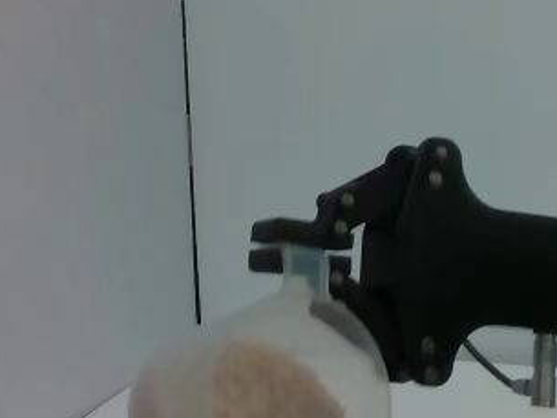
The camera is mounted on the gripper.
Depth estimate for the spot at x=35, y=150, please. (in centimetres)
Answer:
74.2cm
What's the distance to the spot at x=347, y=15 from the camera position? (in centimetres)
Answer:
88.8cm
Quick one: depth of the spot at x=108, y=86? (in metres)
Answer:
0.827m
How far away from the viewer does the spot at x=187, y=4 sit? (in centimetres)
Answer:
93.1cm
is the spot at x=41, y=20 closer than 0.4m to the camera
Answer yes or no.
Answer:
no
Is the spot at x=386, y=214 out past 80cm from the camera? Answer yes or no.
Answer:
no
